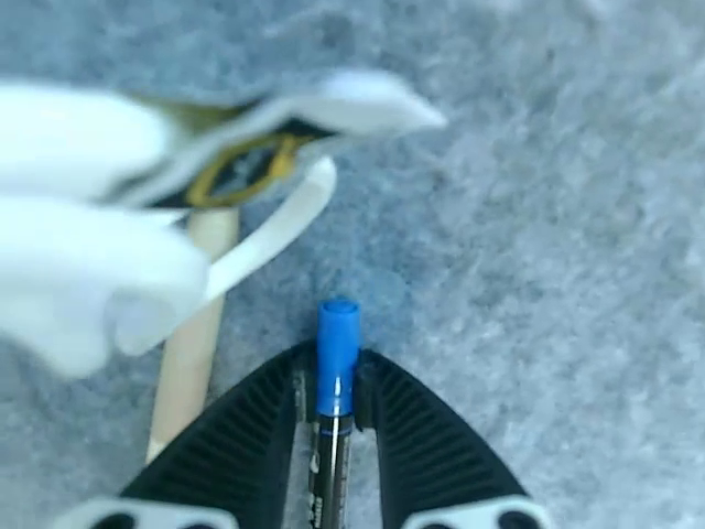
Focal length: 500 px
- Give me the range from the camera to the blue cap located at 336,343.
A. 25 millimetres
B. 52 millimetres
C. 110 millimetres
D. 12 millimetres
- C
- Is the point at 241,60 or the point at 640,379 the nearer one?
A. the point at 241,60
B. the point at 640,379
- A
- Depth estimate for the point at 337,492, please.
A. 353 millimetres
B. 244 millimetres
C. 117 millimetres
D. 169 millimetres
- C
- Estimate the distance that separates the blue cap located at 336,343 and the point at 545,189.
A. 35 millimetres
B. 56 millimetres
C. 21 millimetres
D. 92 millimetres
- B
- If you measured straight from the point at 503,470 to the point at 241,60 with a ruler, what would you get?
A. 170 millimetres
B. 320 millimetres
C. 91 millimetres
- C
- I need to know: is the point at 545,189 nearer the camera than the point at 503,470 is?
A. No
B. Yes
- A
- What's the distance from my viewpoint to the point at 588,377?
A. 216 millimetres
B. 71 millimetres
C. 124 millimetres
D. 41 millimetres
- C
- Tell me the distance from the viewpoint to the point at 345,339.
A. 110 millimetres
B. 56 millimetres
- A
